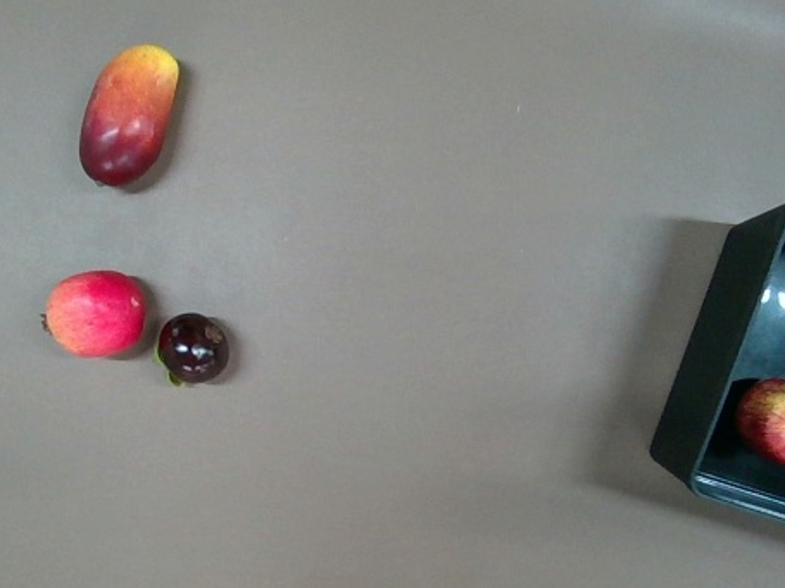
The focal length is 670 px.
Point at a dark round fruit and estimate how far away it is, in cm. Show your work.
Position in the image: (192, 347)
Edge pixels: (157, 347), (228, 347)
Size in pixels = 228 - 157 = 71 px
True size: about 5.9 cm
Depth = focal length * true size / size in pixels = 670 * 5.9 / 71 = 55.7 cm
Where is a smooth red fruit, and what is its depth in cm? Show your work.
Position in the image: (95, 312)
Edge pixels: (45, 313), (145, 313)
Size in pixels = 145 - 45 = 100 px
True size: about 8.0 cm
Depth = focal length * true size / size in pixels = 670 * 8.0 / 100 = 53.6 cm
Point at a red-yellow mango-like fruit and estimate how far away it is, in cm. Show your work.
Position in the image: (130, 102)
Edge pixels: (108, 185), (145, 45)
Size in pixels = sqrt((145 - 108)^2 + (185 - 45)^2) = 145 px
True size: about 11.7 cm
Depth = focal length * true size / size in pixels = 670 * 11.7 / 145 = 54.1 cm
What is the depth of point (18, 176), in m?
0.600
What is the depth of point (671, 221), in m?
0.588
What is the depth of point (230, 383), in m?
0.614
